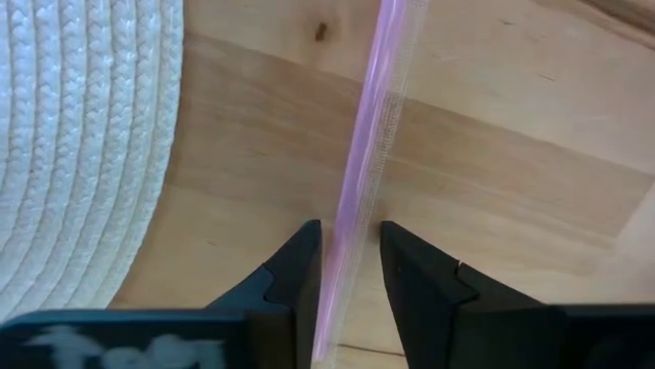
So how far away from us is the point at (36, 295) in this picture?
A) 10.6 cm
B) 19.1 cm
A

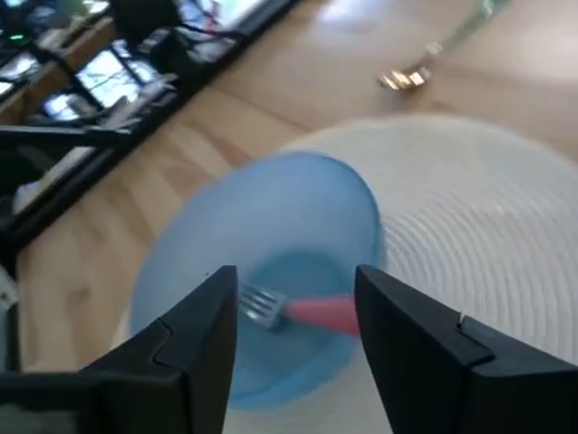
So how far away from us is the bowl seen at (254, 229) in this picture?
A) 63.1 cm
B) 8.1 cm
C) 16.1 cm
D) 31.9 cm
D

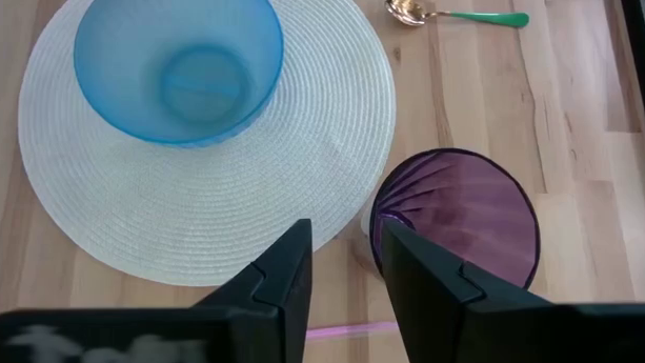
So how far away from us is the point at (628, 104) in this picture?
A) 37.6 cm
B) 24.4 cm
A

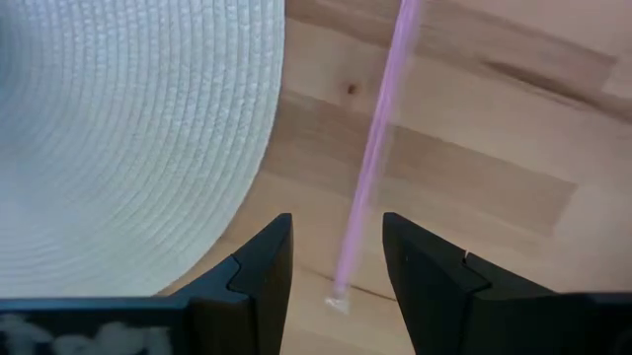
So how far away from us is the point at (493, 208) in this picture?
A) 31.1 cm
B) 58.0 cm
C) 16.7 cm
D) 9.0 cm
C

